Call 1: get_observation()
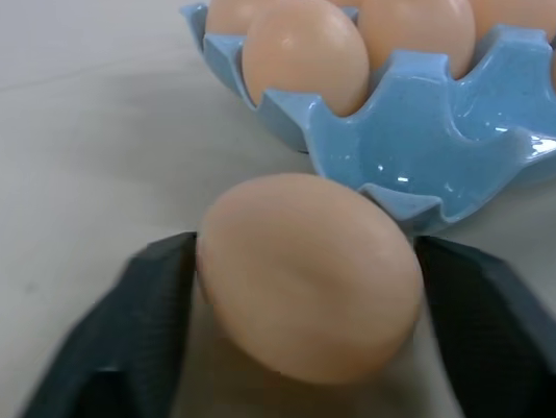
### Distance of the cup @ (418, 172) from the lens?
about 11.8 centimetres

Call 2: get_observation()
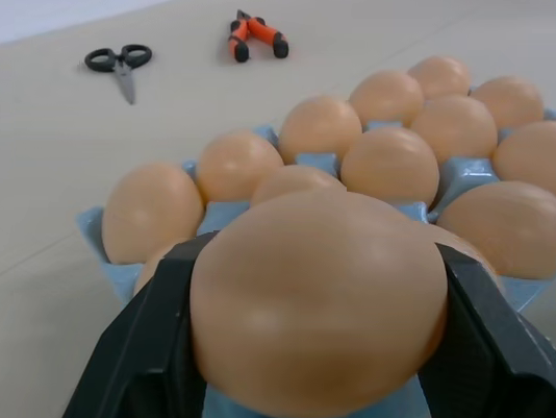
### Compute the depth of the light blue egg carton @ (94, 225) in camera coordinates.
about 15.6 centimetres

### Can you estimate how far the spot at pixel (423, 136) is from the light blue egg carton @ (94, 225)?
about 13.8 centimetres

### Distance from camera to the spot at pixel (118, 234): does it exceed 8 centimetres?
yep

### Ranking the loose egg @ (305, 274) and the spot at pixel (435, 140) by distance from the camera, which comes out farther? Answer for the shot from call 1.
the spot at pixel (435, 140)

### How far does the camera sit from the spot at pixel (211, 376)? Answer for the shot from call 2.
about 6.6 centimetres

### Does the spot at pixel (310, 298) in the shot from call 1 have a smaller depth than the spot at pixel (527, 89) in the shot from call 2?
yep

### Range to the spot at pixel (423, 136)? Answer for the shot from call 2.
about 17.5 centimetres

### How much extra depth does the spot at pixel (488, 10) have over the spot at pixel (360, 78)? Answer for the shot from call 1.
about 2.2 centimetres

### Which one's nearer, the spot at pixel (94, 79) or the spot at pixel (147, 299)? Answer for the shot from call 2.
the spot at pixel (147, 299)

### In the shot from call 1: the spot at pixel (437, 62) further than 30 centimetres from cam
nope

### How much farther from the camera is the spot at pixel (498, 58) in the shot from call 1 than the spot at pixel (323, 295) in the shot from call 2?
7.1 centimetres

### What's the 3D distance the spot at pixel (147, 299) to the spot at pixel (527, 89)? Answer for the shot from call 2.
about 20.0 centimetres

